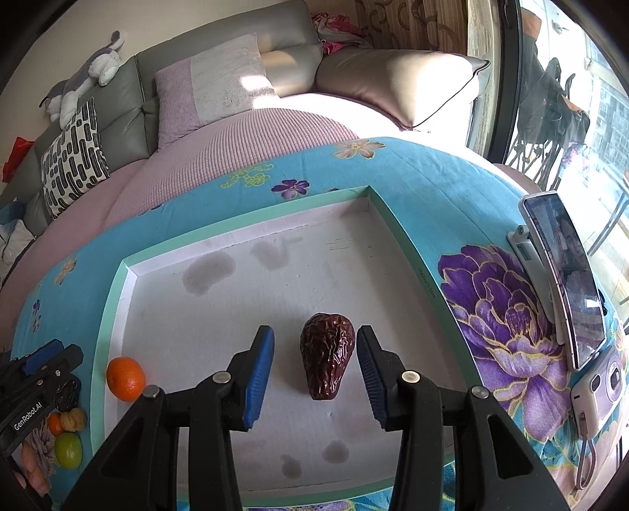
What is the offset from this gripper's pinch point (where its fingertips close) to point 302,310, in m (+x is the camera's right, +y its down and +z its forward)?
(-0.009, -0.006, 0.056)

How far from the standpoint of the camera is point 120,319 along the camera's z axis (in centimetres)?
19.5

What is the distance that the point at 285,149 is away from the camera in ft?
1.28

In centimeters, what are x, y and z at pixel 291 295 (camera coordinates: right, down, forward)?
(-1.8, 2.0, 19.5)

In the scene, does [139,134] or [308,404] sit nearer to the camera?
[308,404]

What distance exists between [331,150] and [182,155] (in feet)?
1.18

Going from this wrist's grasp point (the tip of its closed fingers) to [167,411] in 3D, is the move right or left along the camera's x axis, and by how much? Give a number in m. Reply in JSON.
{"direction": "left", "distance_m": 0.050}

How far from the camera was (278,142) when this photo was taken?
1.319ft

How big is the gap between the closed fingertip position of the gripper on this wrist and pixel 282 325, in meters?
0.06

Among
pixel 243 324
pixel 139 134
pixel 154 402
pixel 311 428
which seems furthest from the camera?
pixel 139 134

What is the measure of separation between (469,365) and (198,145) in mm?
619

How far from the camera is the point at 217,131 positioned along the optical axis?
504 mm

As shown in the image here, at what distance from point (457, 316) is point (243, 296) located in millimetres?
176

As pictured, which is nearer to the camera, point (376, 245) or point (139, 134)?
point (376, 245)

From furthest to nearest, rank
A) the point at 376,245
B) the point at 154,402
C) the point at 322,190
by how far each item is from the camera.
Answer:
the point at 322,190
the point at 376,245
the point at 154,402

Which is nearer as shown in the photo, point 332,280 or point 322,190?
point 332,280

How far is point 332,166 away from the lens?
31.2 centimetres

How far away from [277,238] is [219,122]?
57.3cm

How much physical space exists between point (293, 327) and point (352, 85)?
26.66 inches

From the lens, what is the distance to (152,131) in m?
0.68

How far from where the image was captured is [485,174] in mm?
258

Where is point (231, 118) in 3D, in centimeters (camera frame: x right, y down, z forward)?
(-23.4, -43.5, 55.9)

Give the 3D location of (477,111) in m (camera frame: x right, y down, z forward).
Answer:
(0.411, -0.400, 0.399)

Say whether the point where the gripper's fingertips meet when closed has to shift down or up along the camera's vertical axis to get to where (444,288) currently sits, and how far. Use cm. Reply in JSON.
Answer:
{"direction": "up", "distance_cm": 2.2}

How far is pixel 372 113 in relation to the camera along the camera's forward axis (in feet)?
1.44

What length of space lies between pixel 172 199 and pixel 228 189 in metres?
0.12

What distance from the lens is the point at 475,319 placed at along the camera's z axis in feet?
0.50
